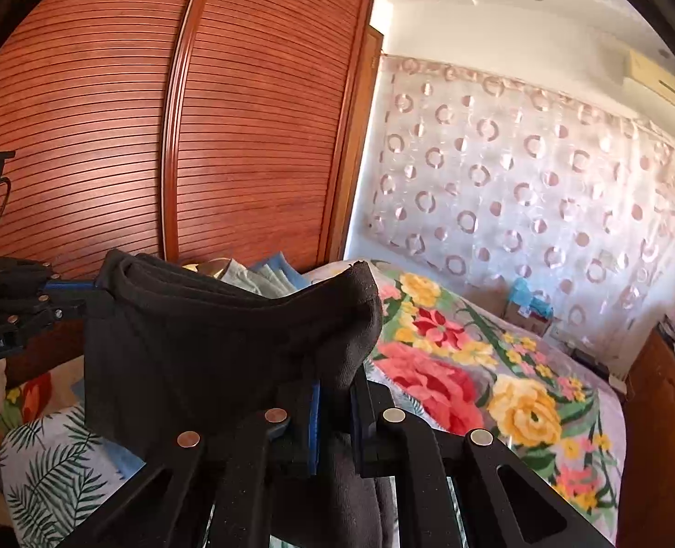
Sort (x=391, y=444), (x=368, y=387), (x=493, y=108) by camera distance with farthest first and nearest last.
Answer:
1. (x=493, y=108)
2. (x=368, y=387)
3. (x=391, y=444)

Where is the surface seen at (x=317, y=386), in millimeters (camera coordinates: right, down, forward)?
(-7, 39, 98)

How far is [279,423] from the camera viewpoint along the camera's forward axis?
0.248 feet

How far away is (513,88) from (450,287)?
56.97 inches

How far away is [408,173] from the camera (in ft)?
6.431

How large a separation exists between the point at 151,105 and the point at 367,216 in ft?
6.156

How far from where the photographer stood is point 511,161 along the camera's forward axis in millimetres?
1484

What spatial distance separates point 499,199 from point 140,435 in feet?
6.390

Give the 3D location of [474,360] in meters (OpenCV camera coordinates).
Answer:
(0.473, 0.289, 0.901)

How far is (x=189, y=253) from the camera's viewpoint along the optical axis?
81.3 cm

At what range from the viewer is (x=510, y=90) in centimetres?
132.5

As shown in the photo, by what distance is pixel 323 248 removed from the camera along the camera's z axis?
53.04 inches

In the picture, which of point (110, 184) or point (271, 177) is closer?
point (110, 184)

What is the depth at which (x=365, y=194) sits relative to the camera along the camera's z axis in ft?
7.361

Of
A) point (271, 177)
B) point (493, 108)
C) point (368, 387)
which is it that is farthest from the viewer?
point (493, 108)

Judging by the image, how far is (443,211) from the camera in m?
1.868

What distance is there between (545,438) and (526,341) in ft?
1.687

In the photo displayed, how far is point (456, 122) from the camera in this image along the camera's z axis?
5.342 ft

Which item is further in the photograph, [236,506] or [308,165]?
[308,165]

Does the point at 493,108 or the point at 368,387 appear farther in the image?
the point at 493,108

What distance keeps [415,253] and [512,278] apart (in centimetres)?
72.7

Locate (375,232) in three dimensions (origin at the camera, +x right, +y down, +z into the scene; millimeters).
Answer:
(296, -324, 2257)

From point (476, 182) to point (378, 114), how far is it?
893 mm
